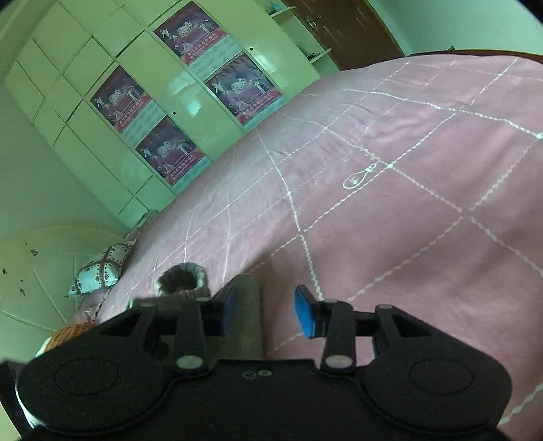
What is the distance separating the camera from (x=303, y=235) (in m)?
0.336

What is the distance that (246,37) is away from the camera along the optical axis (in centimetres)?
147.7

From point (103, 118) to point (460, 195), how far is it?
2.244m

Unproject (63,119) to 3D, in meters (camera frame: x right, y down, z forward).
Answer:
(-1.748, -0.975, 1.501)

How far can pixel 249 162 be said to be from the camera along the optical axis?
2.636 ft

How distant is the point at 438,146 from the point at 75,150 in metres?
2.425

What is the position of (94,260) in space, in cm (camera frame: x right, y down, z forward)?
(-89.0, 14.7, 110.2)

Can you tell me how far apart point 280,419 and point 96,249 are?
1.984m

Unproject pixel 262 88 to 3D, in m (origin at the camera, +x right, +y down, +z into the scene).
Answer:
(-0.024, -1.088, 1.698)

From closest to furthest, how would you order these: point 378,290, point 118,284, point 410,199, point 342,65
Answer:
point 378,290, point 410,199, point 118,284, point 342,65

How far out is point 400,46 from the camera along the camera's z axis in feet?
6.211

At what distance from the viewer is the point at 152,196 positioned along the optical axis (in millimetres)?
1999

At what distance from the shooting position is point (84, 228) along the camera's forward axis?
1.576 metres

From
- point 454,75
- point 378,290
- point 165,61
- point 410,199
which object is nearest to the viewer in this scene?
point 378,290

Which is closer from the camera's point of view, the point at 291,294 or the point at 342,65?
the point at 291,294

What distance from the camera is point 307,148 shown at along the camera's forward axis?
1.807ft

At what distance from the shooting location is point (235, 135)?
1.857 metres

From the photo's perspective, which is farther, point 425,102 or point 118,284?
point 118,284

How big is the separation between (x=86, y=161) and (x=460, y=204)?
2.400 metres

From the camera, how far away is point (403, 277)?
0.603 feet

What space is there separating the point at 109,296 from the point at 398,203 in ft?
3.602

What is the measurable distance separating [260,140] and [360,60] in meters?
1.977

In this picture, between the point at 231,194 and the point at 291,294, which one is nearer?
the point at 291,294
